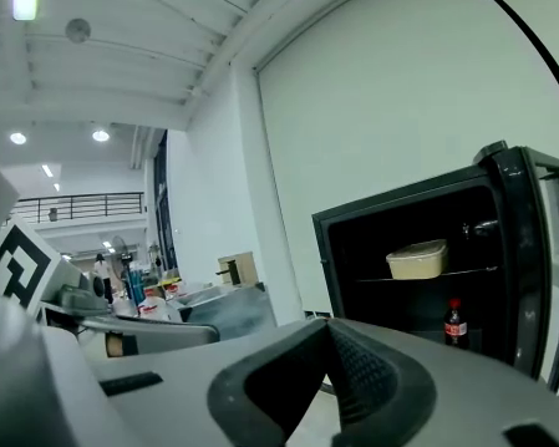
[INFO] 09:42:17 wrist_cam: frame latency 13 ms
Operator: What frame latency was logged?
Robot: The logged frame latency was 13 ms.
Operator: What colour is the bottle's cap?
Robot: The bottle's cap is red.
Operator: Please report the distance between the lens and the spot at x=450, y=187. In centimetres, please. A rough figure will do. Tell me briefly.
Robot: 21 cm, roughly.
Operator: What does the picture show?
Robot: A gripper in a bright, high-ceilinged room faces an open black mini fridge holding a tub and a bottle, with a cluttered work area to the left.
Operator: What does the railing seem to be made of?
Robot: Dark metal
